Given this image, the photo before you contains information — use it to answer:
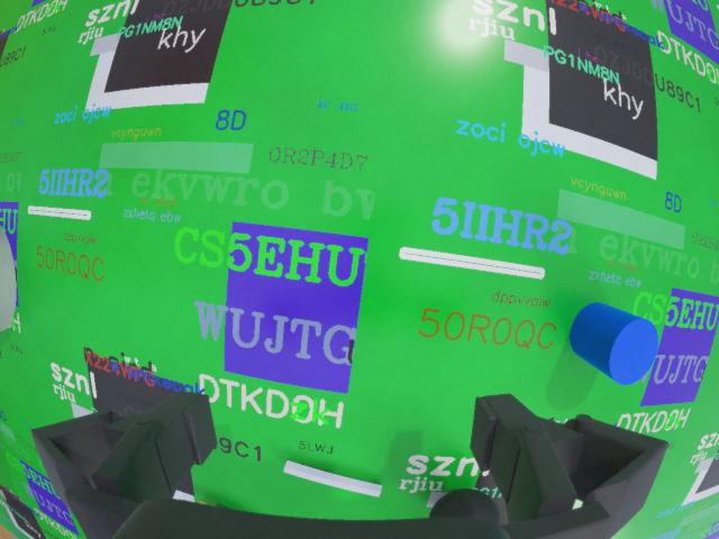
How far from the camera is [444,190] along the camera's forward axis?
151 millimetres

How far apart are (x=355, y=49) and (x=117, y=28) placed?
6.09 inches

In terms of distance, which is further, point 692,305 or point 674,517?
point 674,517

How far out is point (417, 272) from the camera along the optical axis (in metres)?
0.156

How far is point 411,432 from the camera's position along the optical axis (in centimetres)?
16.5

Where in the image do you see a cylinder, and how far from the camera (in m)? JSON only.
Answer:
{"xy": [615, 341], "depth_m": 0.119}

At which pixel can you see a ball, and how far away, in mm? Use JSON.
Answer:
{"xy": [467, 505], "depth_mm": 143}

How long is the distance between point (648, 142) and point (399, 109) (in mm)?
143

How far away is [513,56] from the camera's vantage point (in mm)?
141

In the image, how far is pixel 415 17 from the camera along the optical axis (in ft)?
0.463

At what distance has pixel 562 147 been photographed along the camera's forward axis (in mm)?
145

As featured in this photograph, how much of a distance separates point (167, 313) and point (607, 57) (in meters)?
0.276

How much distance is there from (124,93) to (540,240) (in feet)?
0.769

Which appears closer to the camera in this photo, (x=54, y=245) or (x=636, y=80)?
(x=636, y=80)

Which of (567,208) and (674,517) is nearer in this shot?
(567,208)

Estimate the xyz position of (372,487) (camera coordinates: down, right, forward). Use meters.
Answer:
(0.117, 0.007, 0.164)

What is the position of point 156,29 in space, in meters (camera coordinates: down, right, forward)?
(-0.137, -0.116, 0.146)

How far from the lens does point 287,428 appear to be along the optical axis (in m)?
0.168

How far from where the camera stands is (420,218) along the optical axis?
153mm
